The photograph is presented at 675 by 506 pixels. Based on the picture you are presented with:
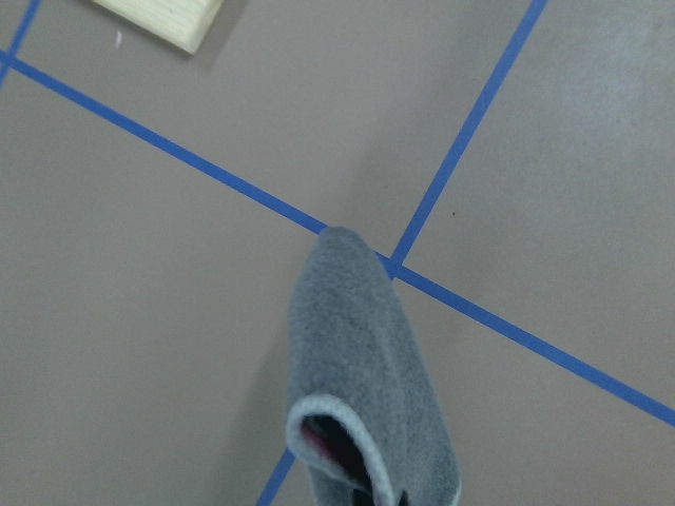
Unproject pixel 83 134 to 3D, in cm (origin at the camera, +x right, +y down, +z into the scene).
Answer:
(-22.0, -10.1, 42.1)

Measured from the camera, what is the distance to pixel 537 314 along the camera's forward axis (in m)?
0.348

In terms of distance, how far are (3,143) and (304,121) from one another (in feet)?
0.913

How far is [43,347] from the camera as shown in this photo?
1.374ft

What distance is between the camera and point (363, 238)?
37.1 cm

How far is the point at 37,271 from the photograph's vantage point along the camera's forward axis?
424mm

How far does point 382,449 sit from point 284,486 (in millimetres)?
278

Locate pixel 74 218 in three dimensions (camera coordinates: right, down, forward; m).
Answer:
(-0.228, -0.028, 0.419)

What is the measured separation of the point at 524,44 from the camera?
0.357 meters

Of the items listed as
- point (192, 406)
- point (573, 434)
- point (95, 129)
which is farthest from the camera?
point (95, 129)

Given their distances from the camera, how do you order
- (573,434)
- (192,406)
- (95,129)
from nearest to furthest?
(573,434), (192,406), (95,129)

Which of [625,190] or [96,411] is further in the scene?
[96,411]

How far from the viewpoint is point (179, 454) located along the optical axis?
15.43 inches

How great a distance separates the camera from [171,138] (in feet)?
1.332

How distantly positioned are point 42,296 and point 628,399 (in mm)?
468

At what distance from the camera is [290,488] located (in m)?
0.373

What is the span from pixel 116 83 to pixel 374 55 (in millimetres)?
222

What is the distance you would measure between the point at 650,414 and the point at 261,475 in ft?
0.933

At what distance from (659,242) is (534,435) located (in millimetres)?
160

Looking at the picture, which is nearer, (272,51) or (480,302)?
(480,302)

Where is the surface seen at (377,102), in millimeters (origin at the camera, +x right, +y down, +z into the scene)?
(29, -115, 376)

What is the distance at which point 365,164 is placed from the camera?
0.375 meters
